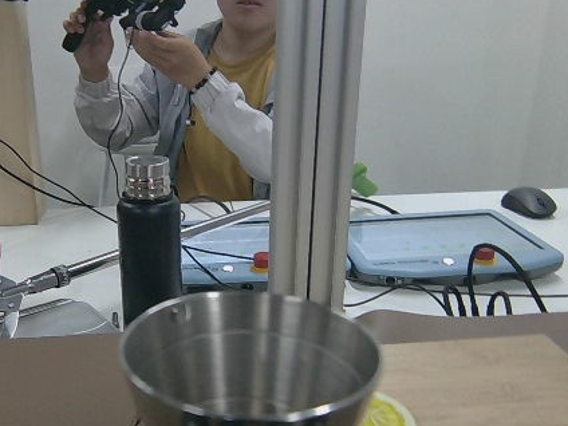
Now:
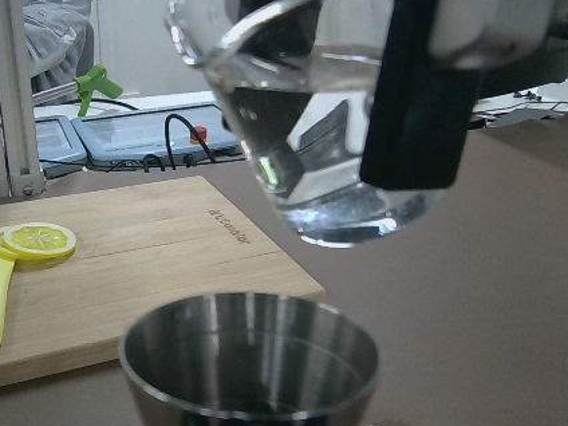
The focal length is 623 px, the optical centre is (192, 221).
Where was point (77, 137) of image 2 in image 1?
hidden
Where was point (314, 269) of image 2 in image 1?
out of view
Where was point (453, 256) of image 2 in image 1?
out of view
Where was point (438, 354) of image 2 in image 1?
out of view
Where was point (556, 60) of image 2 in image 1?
out of view
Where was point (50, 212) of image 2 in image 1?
hidden
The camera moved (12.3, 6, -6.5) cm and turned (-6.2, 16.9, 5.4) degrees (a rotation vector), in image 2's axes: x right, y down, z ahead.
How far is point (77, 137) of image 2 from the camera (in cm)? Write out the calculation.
Match in image 1: hidden, so can't triangulate
Estimated depth ≈ 103.5 cm
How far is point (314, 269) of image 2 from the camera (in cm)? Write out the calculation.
Match in image 1: out of view, so can't triangulate
Estimated depth ≈ 50.9 cm
